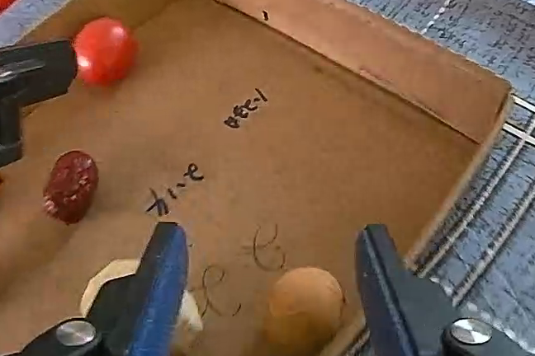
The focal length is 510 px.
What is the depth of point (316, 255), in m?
0.175
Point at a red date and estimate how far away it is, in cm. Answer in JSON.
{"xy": [71, 186], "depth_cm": 19.4}
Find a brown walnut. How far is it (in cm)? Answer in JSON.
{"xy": [305, 310], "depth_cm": 14.1}
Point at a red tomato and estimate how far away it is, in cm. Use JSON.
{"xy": [104, 50], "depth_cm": 23.4}
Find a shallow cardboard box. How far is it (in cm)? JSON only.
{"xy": [338, 25], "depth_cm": 21.4}
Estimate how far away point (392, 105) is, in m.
0.208
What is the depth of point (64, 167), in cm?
19.9
